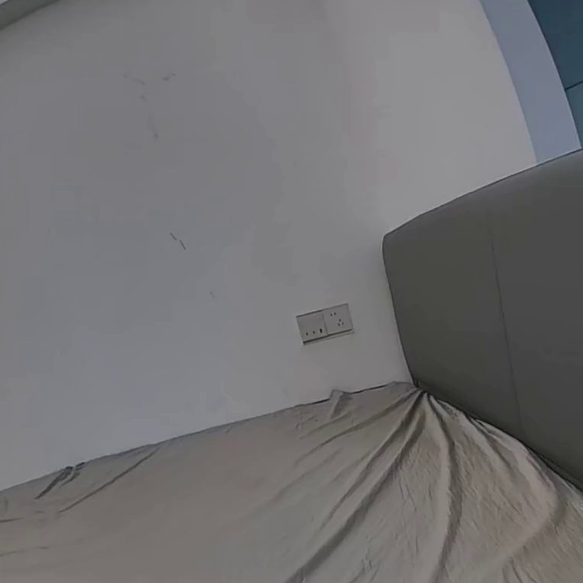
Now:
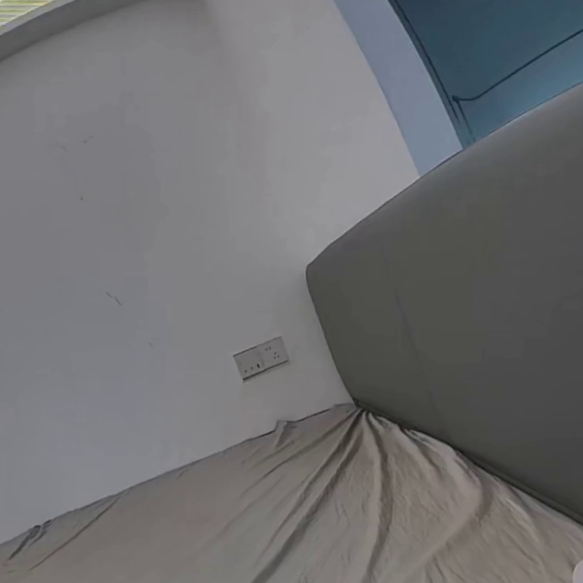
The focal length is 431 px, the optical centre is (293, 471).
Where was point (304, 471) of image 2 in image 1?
[364, 446]
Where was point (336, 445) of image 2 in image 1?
[398, 425]
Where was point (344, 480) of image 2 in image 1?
[408, 463]
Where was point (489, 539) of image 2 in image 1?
[566, 549]
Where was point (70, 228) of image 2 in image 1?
[140, 165]
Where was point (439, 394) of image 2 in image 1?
[524, 389]
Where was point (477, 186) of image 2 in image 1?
out of view
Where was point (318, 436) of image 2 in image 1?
[377, 411]
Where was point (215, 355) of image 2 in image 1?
[278, 314]
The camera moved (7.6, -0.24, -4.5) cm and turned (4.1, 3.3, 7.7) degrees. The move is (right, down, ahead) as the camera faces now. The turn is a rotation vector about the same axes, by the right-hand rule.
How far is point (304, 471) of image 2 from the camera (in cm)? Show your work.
In image 1: (364, 446)
Lens distortion: small
With the camera's turn undone = (364, 446) rotated by (-4.1, -3.3, -7.7) degrees = (337, 469)
Parallax in x = 337 - 304 = 33 px
Pixels from centre = 337 - 293 = 44 px
Depth = (focal length * move right - pixels from centre * move ahead) / parallax = (431 * 7.6 - 44 * (-4.5)) / 33 = (3275.6 - (-198)) / 33 = 3473.6 / 33 = 105.3 cm
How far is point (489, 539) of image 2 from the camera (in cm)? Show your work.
In image 1: (566, 549)
Lens distortion: too large to triangulate
Depth: about 55.9 cm
